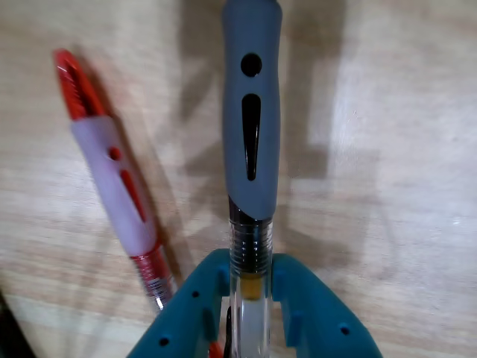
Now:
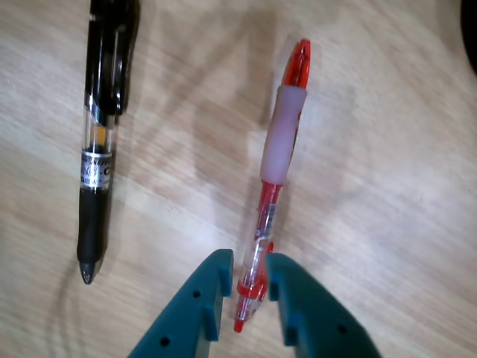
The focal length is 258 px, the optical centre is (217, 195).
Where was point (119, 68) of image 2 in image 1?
moved
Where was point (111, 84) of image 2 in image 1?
moved
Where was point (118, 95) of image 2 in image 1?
moved
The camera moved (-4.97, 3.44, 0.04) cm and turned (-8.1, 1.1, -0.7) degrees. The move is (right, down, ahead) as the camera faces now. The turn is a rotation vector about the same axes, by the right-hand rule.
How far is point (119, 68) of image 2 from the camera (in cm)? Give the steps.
Same point in image 1: it moved, so can't triangulate
Depth by eye: about 12.8 cm
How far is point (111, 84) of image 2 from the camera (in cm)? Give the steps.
Same point in image 1: it moved, so can't triangulate
Depth by eye: about 12.9 cm
